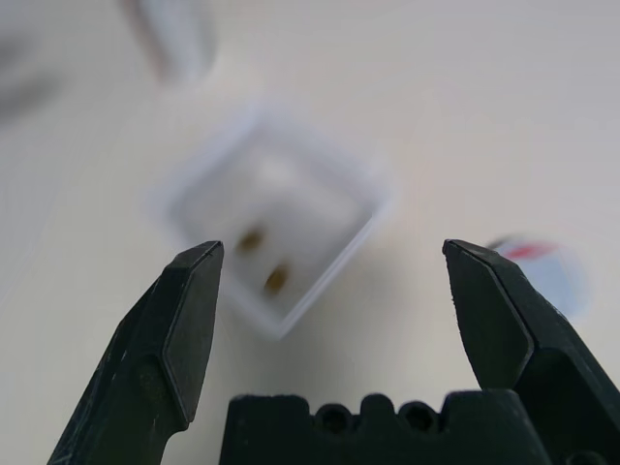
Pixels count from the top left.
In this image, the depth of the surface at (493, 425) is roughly 6 cm.
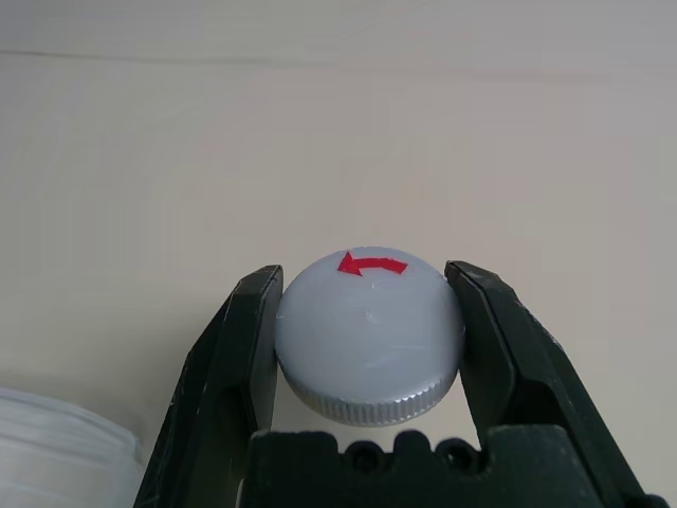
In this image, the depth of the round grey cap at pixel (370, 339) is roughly 10 cm.
